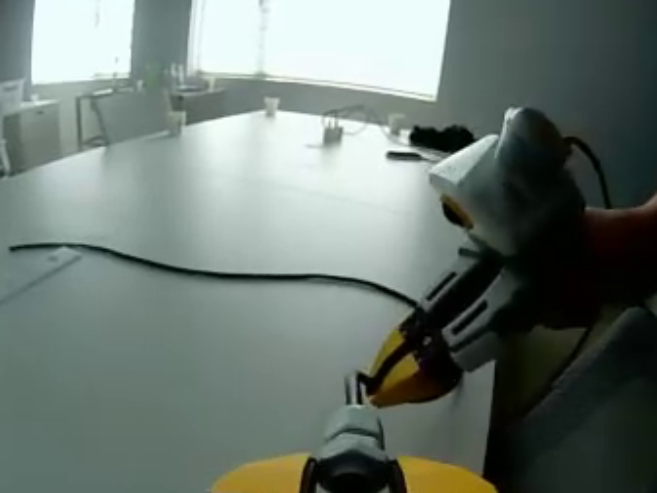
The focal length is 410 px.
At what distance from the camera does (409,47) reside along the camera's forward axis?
2.258m

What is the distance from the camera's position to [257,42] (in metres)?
2.634

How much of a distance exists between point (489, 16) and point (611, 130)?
0.917 metres

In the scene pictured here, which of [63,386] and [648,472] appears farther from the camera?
[63,386]

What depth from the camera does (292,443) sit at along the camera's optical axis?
0.304m

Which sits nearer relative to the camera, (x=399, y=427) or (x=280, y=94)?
(x=399, y=427)

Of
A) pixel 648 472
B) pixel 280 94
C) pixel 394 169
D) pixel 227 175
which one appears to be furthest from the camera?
pixel 280 94

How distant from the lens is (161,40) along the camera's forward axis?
2.873 metres

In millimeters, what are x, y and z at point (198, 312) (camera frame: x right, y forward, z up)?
(-150, 455, -74)

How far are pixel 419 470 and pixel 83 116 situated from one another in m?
3.724

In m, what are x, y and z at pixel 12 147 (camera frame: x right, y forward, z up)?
(-2.591, 2.595, 0.850)

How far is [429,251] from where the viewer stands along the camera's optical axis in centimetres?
66.7

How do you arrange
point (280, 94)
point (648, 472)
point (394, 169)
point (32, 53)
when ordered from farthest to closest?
point (32, 53) > point (280, 94) > point (394, 169) > point (648, 472)

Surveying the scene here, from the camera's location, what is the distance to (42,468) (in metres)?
0.233

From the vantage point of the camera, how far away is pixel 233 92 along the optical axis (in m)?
2.766

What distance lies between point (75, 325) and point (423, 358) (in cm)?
38.1

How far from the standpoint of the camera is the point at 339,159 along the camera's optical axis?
119.1 centimetres

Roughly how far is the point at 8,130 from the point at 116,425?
348.6cm

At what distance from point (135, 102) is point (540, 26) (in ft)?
6.686

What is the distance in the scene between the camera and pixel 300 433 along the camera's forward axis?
31.4cm

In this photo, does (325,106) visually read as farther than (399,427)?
Yes

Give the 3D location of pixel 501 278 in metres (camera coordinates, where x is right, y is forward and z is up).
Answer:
(0.103, 0.230, -0.018)

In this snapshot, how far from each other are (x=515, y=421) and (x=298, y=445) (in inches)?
7.46
